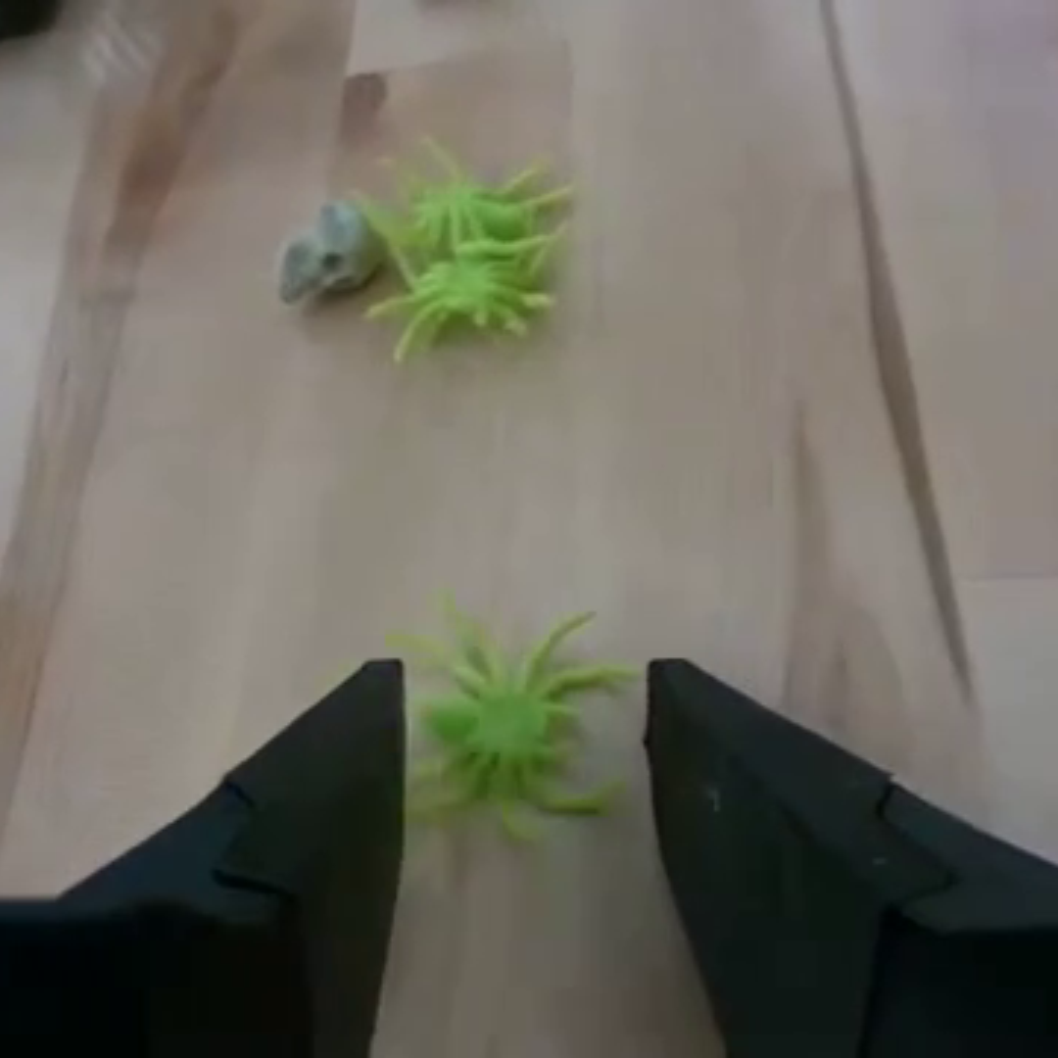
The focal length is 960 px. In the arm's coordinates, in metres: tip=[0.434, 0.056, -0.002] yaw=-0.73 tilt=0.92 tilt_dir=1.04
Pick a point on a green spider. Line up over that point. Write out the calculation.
Green spider: pixel (474, 289)
Where the gripper would land: (534, 715)
Offset right in the picture ≈ -0.004 m
Offset up in the picture ≈ 0.065 m
Picture right, in the arm's axes = (cos(yaw), sin(yaw)) = (cos(-0.73), sin(-0.73)) = (0.745, -0.667)
Picture up, in the arm's axes = (-sin(yaw), cos(yaw)) = (0.667, 0.745)
Move = offset right * picture right + offset up * picture up = -0.004 * (0.745, -0.667) + 0.065 * (0.667, 0.745) = (0.040, 0.051) m
Target = tip + move = (0.434, 0.056) + (0.040, 0.051) = (0.474, 0.107) m
Length of the move = sqrt(0.040^2 + 0.051^2) = 0.065 m
Lined up before moving (within 0.02 m)? 0.065 >= 0.02, so no
